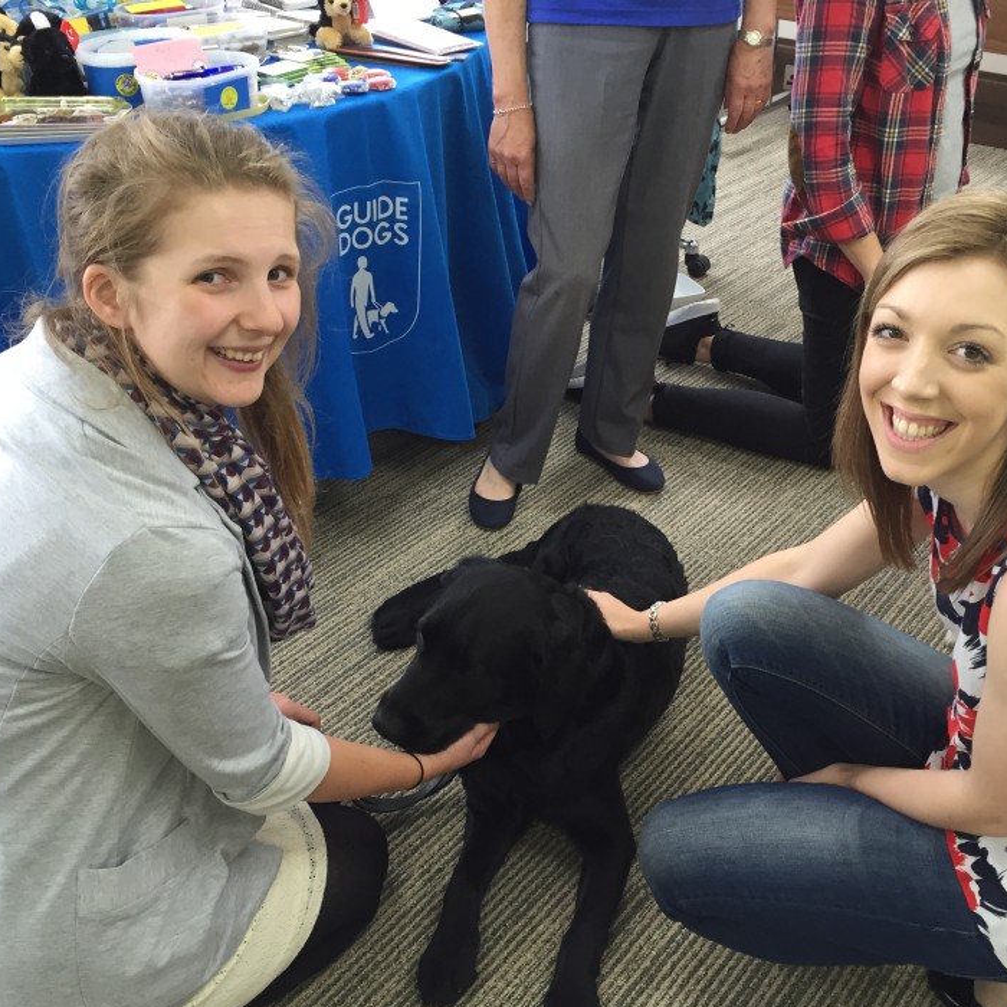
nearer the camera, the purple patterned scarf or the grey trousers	The purple patterned scarf.
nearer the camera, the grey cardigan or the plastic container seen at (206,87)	The grey cardigan.
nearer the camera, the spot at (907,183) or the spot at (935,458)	The spot at (935,458).
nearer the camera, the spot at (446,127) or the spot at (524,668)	The spot at (524,668).
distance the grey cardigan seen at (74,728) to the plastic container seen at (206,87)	1.10 m.
